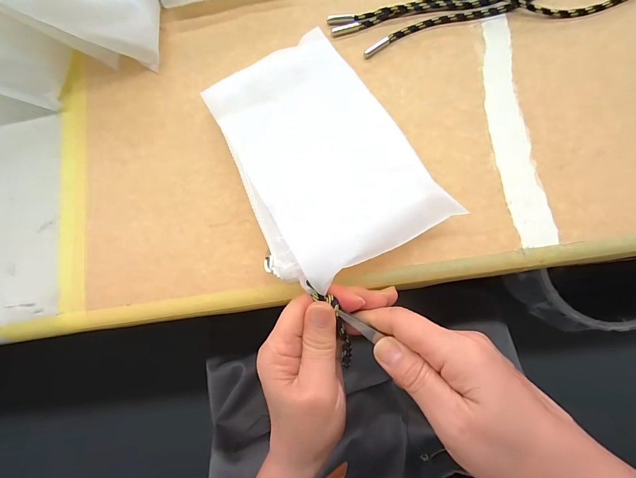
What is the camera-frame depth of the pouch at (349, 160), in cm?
24.7
